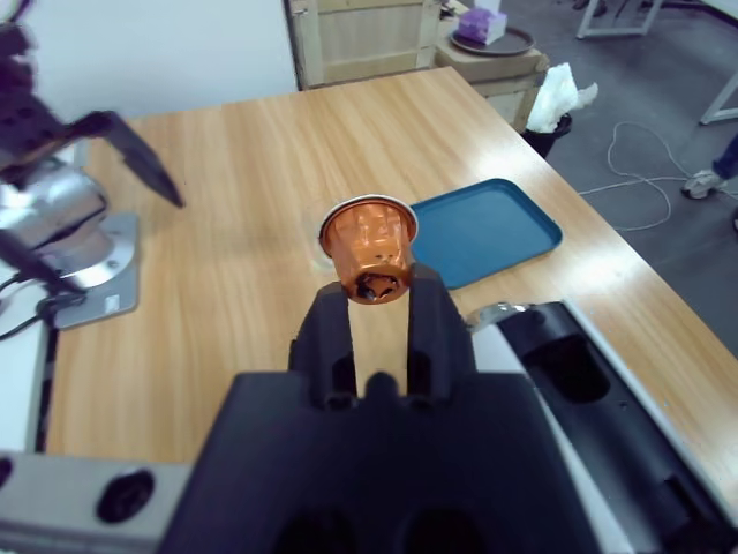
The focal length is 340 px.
| 3D dist the point at (x=17, y=317) to the point at (x=118, y=210) | 20.5 cm. |
| 3D dist the point at (x=574, y=172) to the point at (x=91, y=79) | 195.8 cm. |
| 3D dist the point at (x=179, y=107) to the point at (x=314, y=223) | 48.9 cm. |
| the point at (x=17, y=317) range from camera | 43.9 cm. |
| distance camera to the point at (x=314, y=223) | 53.8 cm. |
| camera-to-point at (x=5, y=313) distance | 44.1 cm. |
| depth reading for the point at (x=574, y=172) | 178.1 cm. |
| more distant: the point at (x=118, y=210) or the point at (x=91, y=79) | The point at (x=91, y=79). |
